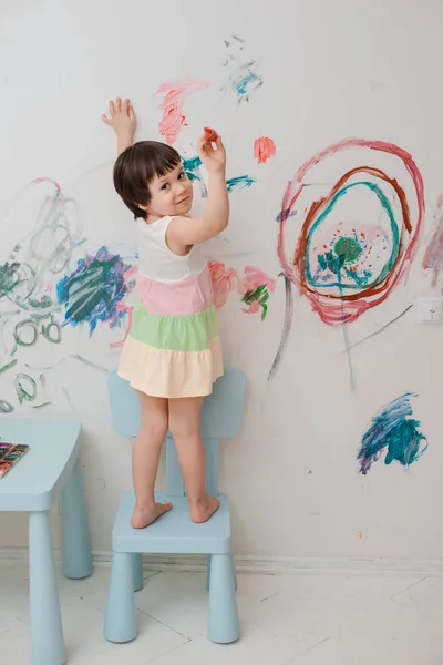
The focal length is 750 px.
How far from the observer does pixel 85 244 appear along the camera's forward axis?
196cm

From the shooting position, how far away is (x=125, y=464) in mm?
2094

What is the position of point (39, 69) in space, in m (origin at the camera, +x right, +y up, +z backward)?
(-0.46, 0.66, -1.89)

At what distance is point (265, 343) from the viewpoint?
2.00m

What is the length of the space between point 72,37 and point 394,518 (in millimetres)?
1524

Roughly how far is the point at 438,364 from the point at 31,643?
4.01ft

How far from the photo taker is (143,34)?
1850mm

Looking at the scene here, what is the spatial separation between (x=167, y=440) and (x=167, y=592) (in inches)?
16.3

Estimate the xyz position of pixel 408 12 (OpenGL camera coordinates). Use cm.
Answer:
(45, 77, -183)

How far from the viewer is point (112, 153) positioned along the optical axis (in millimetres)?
1907

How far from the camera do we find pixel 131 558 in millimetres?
1854

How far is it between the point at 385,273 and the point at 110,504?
0.99 metres

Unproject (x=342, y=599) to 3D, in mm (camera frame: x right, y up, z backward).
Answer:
(321, -706, -1996)

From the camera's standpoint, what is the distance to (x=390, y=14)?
1.83 meters

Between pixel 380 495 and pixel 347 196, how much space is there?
82 cm

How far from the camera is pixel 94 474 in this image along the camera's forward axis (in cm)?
210

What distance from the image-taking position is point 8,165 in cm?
194

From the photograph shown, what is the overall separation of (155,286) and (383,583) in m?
1.03
